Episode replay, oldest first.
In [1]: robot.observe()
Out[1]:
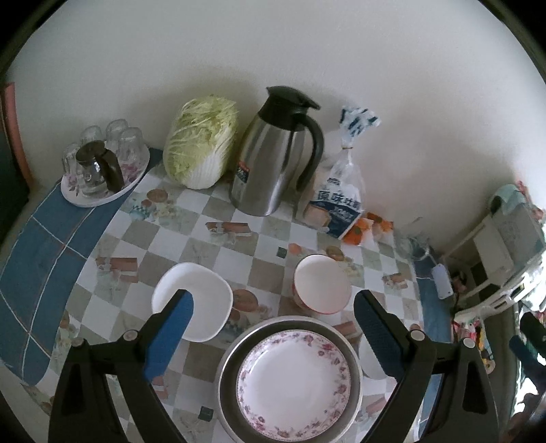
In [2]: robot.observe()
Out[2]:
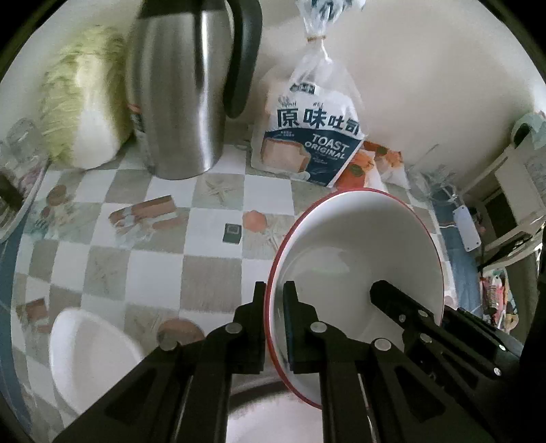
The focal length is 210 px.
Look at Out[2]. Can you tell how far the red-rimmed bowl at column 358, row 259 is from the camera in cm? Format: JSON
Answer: {"answer_cm": 13.9}
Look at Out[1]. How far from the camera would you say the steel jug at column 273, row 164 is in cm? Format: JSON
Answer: {"answer_cm": 38.0}
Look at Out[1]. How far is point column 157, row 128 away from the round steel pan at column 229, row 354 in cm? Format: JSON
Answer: {"answer_cm": 55.8}
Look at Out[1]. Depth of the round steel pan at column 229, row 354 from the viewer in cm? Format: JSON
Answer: {"answer_cm": 23.8}
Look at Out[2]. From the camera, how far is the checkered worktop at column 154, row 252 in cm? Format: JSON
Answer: {"answer_cm": 21.2}
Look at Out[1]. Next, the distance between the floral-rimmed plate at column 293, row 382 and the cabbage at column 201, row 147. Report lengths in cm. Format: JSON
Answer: {"answer_cm": 43.5}
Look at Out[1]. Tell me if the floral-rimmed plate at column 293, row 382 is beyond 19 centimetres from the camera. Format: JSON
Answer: {"answer": true}
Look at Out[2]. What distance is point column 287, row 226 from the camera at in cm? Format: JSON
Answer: {"answer_cm": 26.6}
